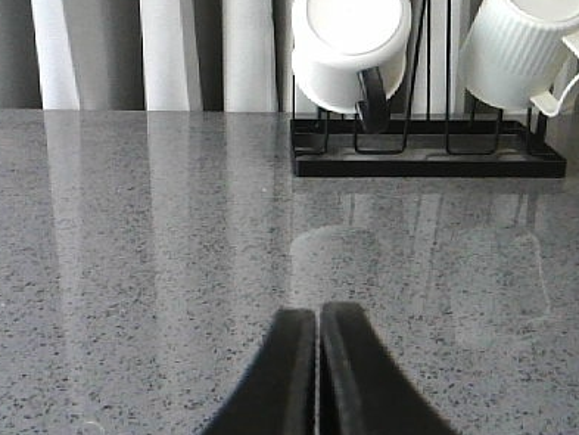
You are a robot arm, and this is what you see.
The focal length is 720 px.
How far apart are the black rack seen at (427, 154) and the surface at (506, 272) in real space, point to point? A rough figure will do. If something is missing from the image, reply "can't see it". 222 mm
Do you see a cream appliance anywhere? no
